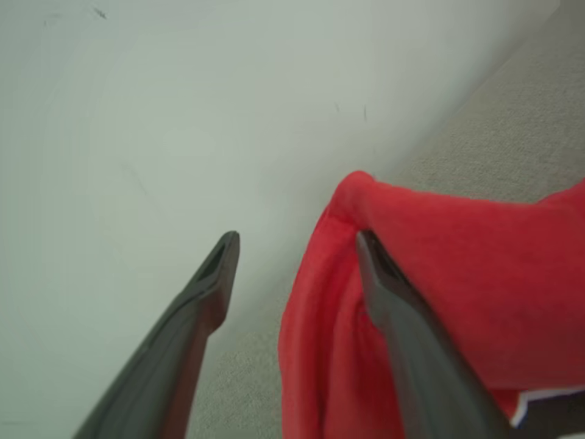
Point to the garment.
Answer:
(513, 287)

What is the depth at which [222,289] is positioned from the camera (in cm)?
8.2

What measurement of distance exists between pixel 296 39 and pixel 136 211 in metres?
0.220

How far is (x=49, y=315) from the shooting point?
0.849 feet

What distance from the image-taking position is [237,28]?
254mm

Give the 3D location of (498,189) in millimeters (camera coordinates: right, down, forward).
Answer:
(152, -22, 217)

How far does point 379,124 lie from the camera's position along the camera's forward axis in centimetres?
35.8

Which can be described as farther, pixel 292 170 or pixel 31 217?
pixel 292 170

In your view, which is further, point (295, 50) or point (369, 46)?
point (369, 46)

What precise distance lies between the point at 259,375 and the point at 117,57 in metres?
0.266

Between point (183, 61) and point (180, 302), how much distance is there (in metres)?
0.237

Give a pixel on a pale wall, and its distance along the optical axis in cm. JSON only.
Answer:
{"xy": [86, 121], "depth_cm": 22.6}

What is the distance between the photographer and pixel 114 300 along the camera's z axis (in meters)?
0.282

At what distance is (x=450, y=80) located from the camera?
387 millimetres

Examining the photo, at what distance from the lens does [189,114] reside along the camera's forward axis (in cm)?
25.9

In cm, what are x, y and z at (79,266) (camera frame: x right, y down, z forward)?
(-18.7, 4.2, 25.8)

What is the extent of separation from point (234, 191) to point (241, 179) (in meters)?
0.014

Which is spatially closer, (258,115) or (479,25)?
(258,115)

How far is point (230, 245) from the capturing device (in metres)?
0.095
